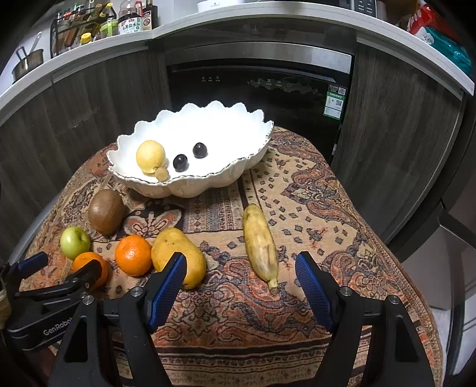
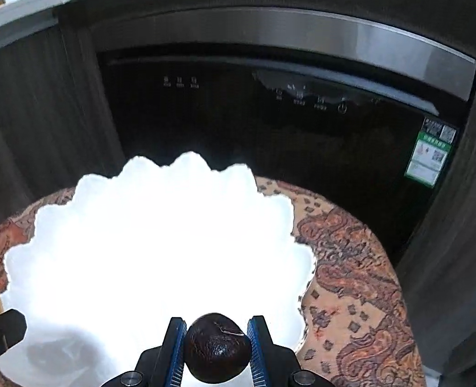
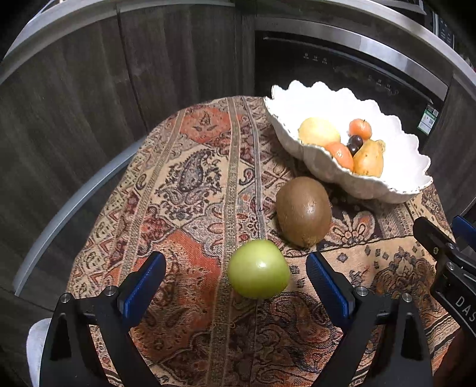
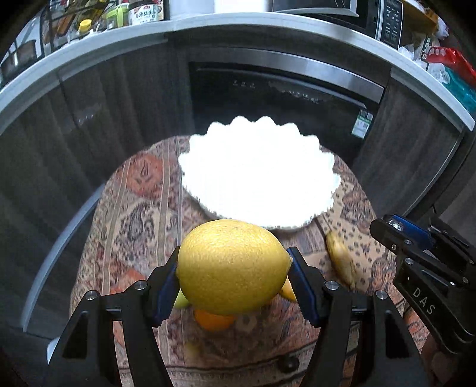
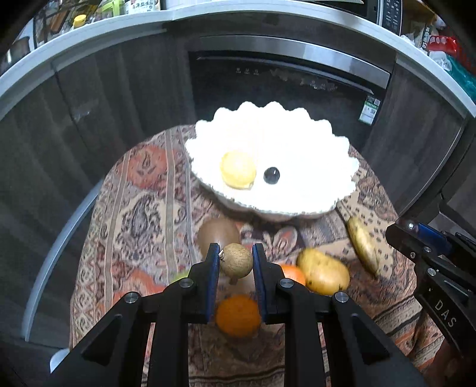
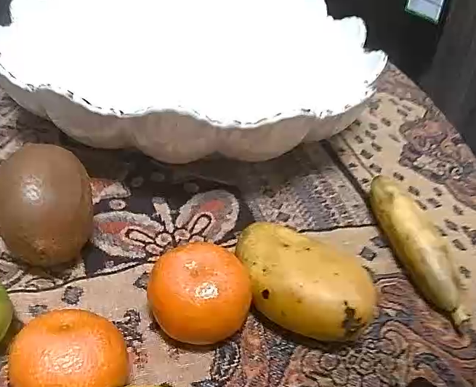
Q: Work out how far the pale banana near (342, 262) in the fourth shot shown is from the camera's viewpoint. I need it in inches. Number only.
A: 9.2
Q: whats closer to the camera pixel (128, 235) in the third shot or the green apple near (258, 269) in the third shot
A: green apple near (258, 269) in the third shot
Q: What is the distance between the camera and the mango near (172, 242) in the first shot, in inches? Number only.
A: 6.8
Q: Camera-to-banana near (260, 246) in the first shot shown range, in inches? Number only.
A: 7.0
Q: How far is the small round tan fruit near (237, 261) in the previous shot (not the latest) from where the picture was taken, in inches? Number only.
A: 4.2
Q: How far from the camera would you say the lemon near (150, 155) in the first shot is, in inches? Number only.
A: 10.4
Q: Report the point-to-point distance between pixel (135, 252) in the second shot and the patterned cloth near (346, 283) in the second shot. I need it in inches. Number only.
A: 8.6
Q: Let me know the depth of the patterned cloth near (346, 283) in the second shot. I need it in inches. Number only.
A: 10.1
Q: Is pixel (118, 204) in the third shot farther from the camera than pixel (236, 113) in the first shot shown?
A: no
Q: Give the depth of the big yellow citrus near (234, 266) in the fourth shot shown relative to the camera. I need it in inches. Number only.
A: 2.9
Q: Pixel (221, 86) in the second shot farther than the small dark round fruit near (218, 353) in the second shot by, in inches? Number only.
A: 11.8
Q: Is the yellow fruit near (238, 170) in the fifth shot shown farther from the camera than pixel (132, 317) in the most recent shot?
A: yes
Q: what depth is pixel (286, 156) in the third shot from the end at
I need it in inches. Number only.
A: 15.0
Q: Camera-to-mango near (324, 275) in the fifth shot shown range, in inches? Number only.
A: 7.2
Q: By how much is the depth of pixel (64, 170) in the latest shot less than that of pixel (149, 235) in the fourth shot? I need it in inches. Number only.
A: 3.1
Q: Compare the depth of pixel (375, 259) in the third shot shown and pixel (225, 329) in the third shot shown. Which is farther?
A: pixel (375, 259) in the third shot shown
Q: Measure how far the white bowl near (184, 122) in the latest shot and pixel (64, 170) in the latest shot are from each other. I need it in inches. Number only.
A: 2.5
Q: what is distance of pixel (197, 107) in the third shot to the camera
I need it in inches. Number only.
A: 14.1
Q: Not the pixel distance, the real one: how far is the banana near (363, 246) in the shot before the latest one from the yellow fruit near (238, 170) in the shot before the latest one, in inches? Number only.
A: 8.5
